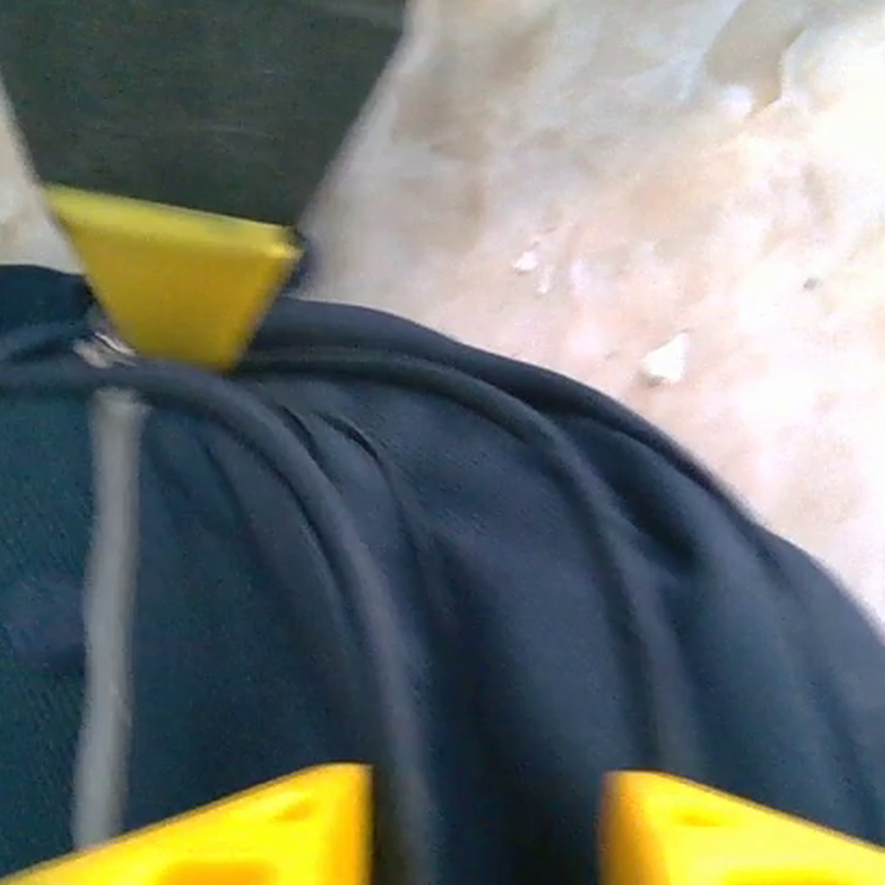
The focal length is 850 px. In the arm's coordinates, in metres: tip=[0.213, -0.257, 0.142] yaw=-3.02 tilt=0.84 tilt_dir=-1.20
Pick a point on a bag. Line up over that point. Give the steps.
Bag: at (121, 591)
Going straight down, the gripper lands at: (542, 817)
Error right in the picture ~ -0.071 m
Error up in the picture ~ 0.036 m
Picture right, in the arm's axes = (cos(yaw), sin(yaw)) = (cos(-3.02), sin(-3.02)) = (-0.993, -0.121)
Picture up, in the arm's axes = (-sin(yaw), cos(yaw)) = (0.121, -0.993)
Move = error right * picture right + error up * picture up = -0.071 * (-0.993, -0.121) + 0.036 * (0.121, -0.993) = (0.075, -0.027) m
New position = tip + move = (0.213, -0.257) + (0.075, -0.027) = (0.288, -0.284) m
Length of the move = sqrt(0.075**2 + (-0.027)**2) = 0.080 m
Lined up before moving (within 0.02 m)? 0.080 >= 0.02, so no
